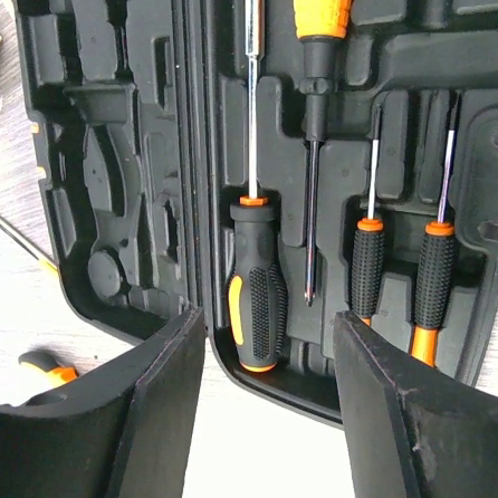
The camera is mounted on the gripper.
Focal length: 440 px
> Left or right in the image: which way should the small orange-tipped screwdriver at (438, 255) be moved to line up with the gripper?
left
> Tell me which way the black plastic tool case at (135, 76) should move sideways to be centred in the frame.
right
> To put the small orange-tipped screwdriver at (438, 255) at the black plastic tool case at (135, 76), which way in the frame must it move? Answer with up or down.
up
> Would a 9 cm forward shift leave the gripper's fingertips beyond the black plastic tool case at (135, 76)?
no
